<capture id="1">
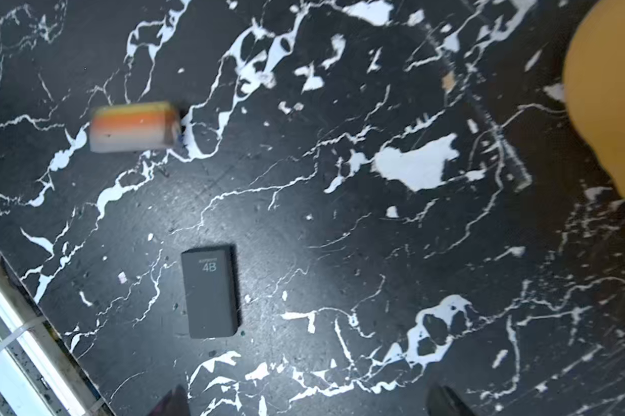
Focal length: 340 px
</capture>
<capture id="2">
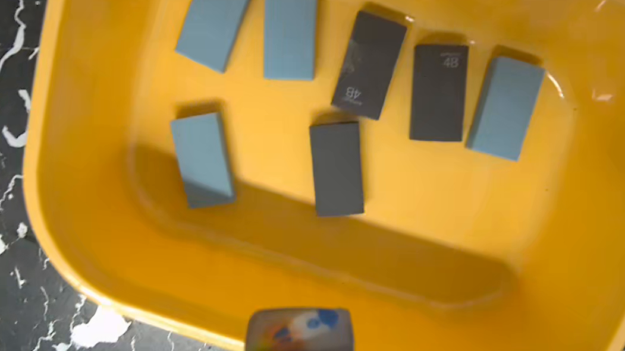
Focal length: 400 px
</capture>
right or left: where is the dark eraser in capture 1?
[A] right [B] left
[B] left
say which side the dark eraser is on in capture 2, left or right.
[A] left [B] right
[B] right
